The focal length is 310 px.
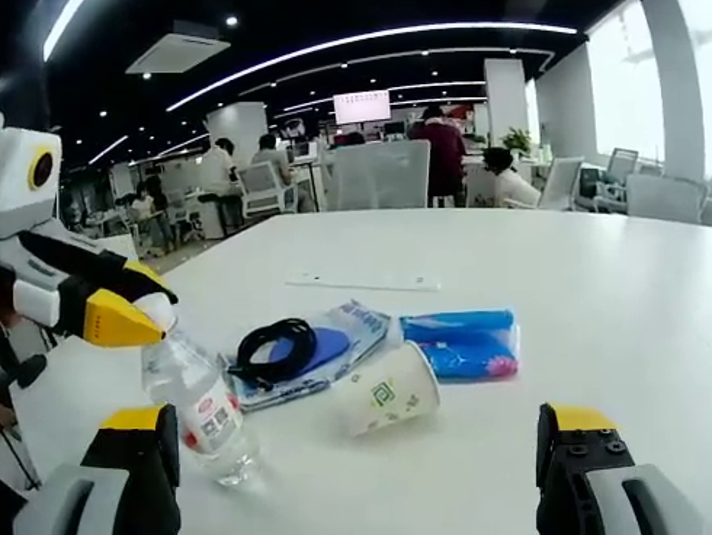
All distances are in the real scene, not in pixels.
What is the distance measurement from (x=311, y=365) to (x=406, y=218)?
765mm

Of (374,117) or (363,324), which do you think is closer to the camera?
(363,324)

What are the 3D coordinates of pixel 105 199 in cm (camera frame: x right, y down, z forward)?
(-558.0, -154.7, 504.7)

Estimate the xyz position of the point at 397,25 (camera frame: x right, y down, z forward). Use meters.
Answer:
(0.611, -3.453, 3.353)

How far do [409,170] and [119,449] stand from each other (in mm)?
1270

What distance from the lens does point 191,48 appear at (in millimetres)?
2673

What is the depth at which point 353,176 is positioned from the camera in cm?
134.2

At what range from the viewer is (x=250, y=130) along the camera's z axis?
5.714m

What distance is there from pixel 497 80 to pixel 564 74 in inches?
53.28

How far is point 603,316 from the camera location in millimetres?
374

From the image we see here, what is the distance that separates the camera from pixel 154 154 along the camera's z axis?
5.547m

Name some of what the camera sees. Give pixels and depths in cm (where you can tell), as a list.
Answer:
- cable coil (278, 348)
- printed plastic pouch (339, 335): 41.1 cm
- paper cup (385, 387): 25.1 cm
- bottle (198, 409): 17.3 cm
- power strip (361, 284): 59.2 cm
- tissue pack (465, 342): 33.9 cm

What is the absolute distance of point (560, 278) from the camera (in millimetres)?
509

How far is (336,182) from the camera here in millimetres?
1389

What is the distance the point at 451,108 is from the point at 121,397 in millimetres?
6708

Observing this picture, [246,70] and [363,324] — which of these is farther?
[246,70]

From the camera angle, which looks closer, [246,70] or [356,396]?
[356,396]

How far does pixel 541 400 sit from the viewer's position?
271 millimetres
